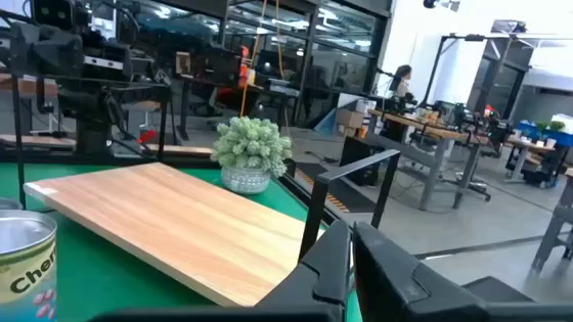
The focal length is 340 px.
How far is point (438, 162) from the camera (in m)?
3.427
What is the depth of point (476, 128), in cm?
337.3
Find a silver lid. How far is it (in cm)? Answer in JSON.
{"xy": [28, 228], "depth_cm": 23.9}
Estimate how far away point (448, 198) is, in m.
3.863
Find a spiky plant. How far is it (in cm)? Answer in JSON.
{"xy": [251, 147], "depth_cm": 58.2}
